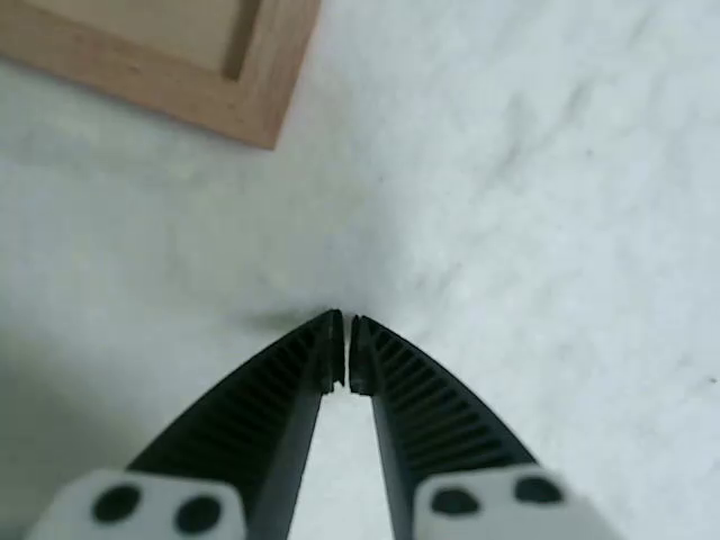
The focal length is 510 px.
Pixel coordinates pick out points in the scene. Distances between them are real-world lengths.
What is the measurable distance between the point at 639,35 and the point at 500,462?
9.2cm

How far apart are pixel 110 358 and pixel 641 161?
0.422ft

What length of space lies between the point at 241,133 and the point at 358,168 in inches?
1.01

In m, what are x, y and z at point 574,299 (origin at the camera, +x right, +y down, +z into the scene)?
(0.053, 0.009, 0.123)

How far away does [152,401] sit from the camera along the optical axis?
12.2cm

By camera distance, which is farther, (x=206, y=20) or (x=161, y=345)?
(x=161, y=345)

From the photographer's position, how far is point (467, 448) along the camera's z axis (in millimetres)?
84

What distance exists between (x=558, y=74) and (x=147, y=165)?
89mm

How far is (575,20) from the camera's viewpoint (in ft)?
0.348

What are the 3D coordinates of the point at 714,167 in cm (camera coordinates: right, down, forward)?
(8.2, -2.2, 11.6)

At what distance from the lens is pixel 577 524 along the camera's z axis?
6.5 centimetres

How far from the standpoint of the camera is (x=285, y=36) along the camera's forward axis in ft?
0.335

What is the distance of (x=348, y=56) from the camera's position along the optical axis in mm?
105

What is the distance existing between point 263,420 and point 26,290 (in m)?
0.065

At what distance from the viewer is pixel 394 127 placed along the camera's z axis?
0.109 m

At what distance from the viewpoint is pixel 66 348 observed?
11.7 cm

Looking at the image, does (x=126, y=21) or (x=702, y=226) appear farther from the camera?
(x=702, y=226)

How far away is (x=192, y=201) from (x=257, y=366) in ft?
0.125

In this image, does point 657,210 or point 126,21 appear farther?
point 657,210

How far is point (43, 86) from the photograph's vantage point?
10.1 centimetres

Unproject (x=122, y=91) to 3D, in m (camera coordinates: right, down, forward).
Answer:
(-0.045, -0.033, 0.100)
